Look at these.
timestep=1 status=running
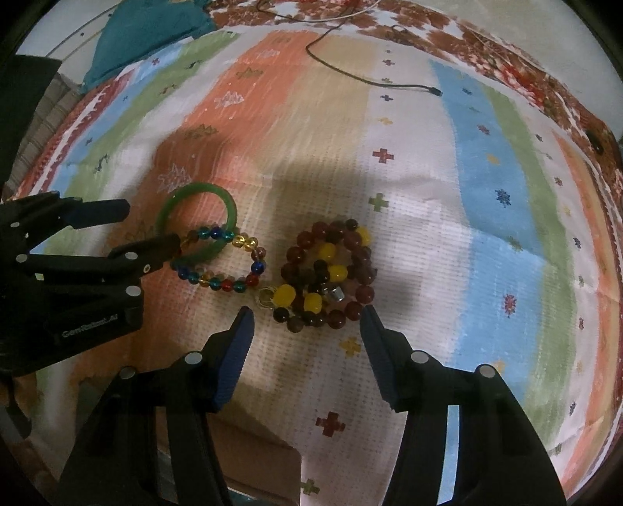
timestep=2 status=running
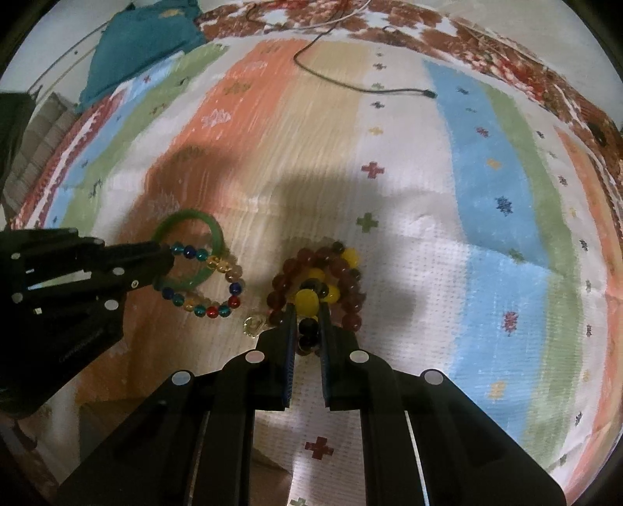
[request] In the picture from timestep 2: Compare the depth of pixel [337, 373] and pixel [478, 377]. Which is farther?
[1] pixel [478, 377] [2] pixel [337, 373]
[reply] [1]
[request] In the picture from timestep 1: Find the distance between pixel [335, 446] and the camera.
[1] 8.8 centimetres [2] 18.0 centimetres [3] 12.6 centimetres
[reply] [3]
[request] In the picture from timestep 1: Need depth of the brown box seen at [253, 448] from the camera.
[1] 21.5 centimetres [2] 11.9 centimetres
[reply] [2]
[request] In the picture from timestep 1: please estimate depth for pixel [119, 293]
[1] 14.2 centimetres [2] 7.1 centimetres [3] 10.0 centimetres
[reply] [2]
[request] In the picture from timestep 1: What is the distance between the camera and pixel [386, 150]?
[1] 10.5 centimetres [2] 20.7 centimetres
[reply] [2]
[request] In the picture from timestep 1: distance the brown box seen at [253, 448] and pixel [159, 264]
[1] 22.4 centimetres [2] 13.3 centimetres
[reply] [2]
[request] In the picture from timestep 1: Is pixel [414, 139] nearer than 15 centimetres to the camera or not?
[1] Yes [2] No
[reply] [2]
